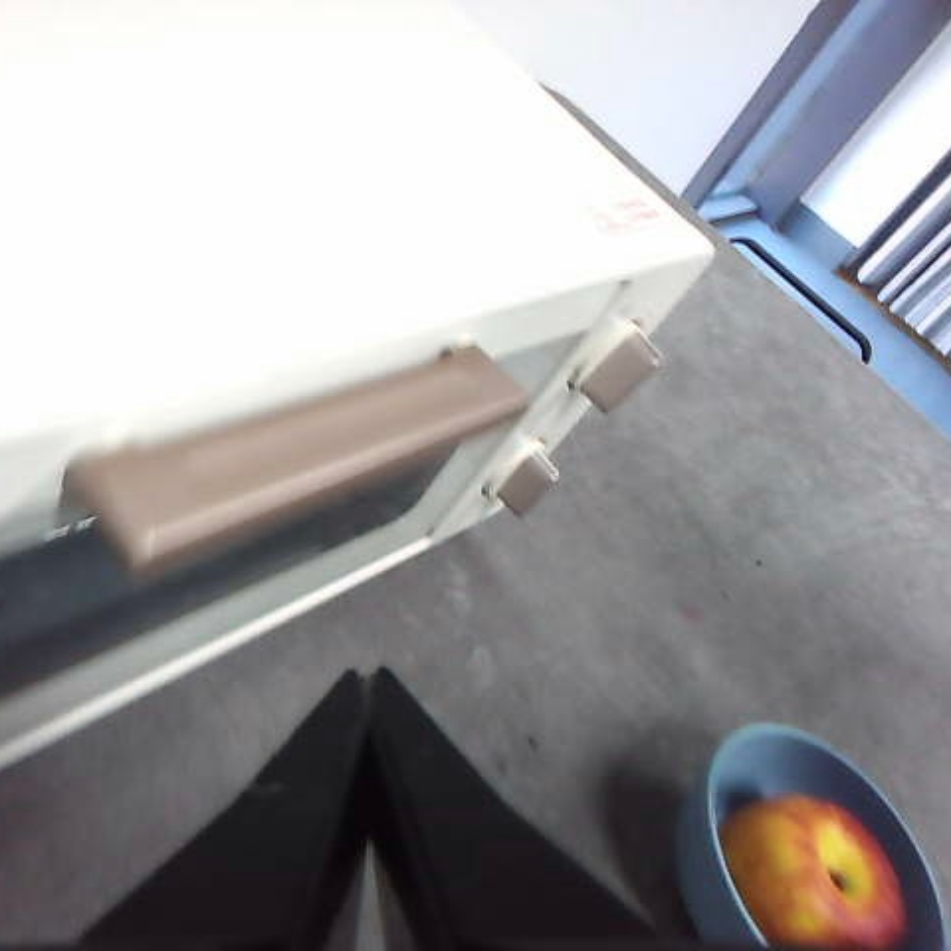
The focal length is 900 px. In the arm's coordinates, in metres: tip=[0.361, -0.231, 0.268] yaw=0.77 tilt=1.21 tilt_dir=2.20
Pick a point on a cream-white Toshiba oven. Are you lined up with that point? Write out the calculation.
Cream-white Toshiba oven: at (149, 317)
Spot straight below the gripper: (303, 810)
Error right in the picture ≈ -0.046 m
Error up in the picture ≈ 0.106 m
Picture right, in the arm's axes = (cos(yaw), sin(yaw)) = (cos(0.77), sin(0.77)) = (0.718, 0.696)
Picture up, in the arm's axes = (-sin(yaw), cos(yaw)) = (-0.696, 0.718)
Move = error right × picture right + error up × picture up = -0.046 × (0.718, 0.696) + 0.106 × (-0.696, 0.718) = (-0.107, 0.044) m
Goal = tip + move = (0.361, -0.231) + (-0.107, 0.044) = (0.254, -0.187) m
Length of the move = √((-0.107)² + 0.044²) = 0.116 m
Lined up (within 0.02 m)? 0.116 ≥ 0.02, so no
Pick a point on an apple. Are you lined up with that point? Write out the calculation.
Apple: at (815, 880)
Spot straight below the gripper: (303, 810)
Error right in the picture ≈ 0.257 m
Error up in the picture ≈ 0.087 m (as if seen from straight overhead; perspective puts the point's pixel below the landing spot)
Picture right, in the arm's axes = (cos(yaw), sin(yaw)) = (cos(0.77), sin(0.77)) = (0.718, 0.696)
Picture up, in the arm's axes = (-sin(yaw), cos(yaw)) = (-0.696, 0.718)
Move = error right × picture right + error up × picture up = 0.257 × (0.718, 0.696) + 0.087 × (-0.696, 0.718) = (0.124, 0.241) m
Goal = tip + move = (0.361, -0.231) + (0.124, 0.241) = (0.485, 0.010) m
Length of the move = √(0.124² + 0.241²) = 0.271 m
Lined up (within 0.02 m)? 0.271 ≥ 0.02, so no
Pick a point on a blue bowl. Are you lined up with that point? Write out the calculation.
Blue bowl: at (765, 761)
Spot straight below the gripper: (303, 810)
Error right in the picture ≈ 0.270 m
Error up in the picture ≈ 0.151 m
Picture right, in the arm's axes = (cos(yaw), sin(yaw)) = (cos(0.77), sin(0.77)) = (0.718, 0.696)
Picture up, in the arm's axes = (-sin(yaw), cos(yaw)) = (-0.696, 0.718)
Move = error right × picture right + error up × picture up = 0.270 × (0.718, 0.696) + 0.151 × (-0.696, 0.718) = (0.089, 0.296) m
Goal = tip + move = (0.361, -0.231) + (0.089, 0.296) = (0.450, 0.065) m
Length of the move = √(0.089² + 0.296²) = 0.309 m
Lined up (within 0.02 m)? 0.309 ≥ 0.02, so no
